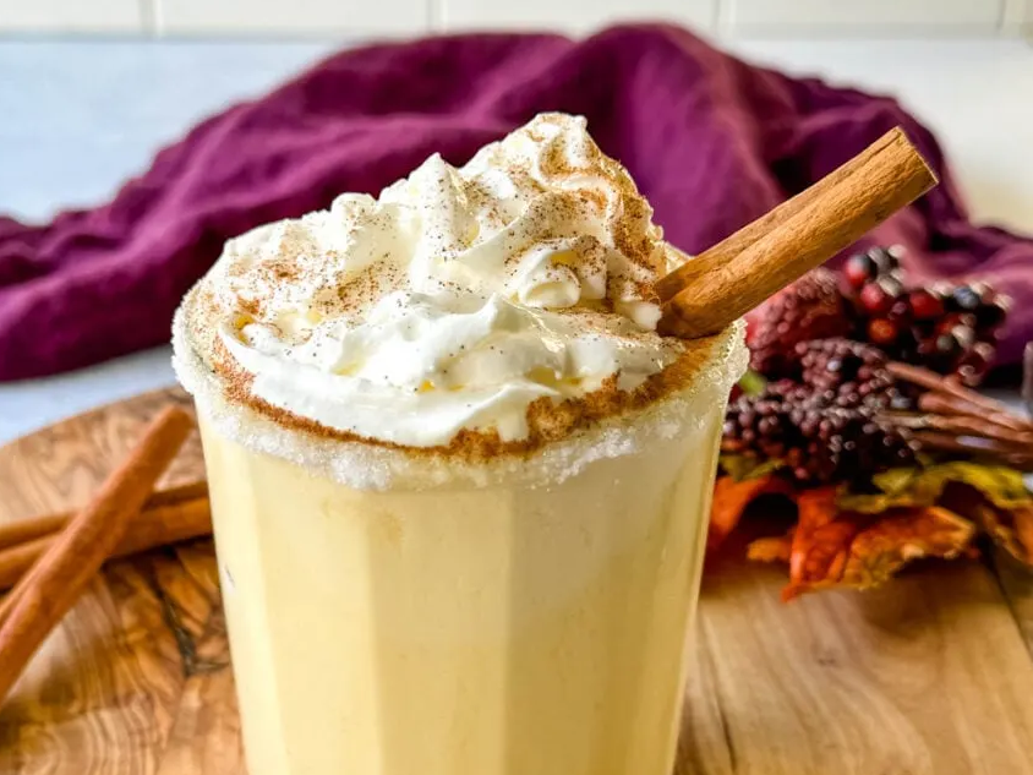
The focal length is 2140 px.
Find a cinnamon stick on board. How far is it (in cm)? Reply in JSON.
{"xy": [45, 594], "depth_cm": 40.4}
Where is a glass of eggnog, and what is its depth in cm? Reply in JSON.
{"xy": [457, 534], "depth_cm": 30.2}
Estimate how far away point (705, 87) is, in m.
0.594
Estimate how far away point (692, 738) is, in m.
0.386
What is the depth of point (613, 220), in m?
0.325
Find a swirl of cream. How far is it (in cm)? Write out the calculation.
Position in the image: (451, 292)
Edges: (224, 344), (665, 246)
Apparent span = sqrt((665 - 224)^2 + (344 - 246)^2) = 452 px
Real span ≈ 6.6 cm
Depth = focal length * real span / apparent span = 2140 * 6.6 / 452 = 31.2 cm
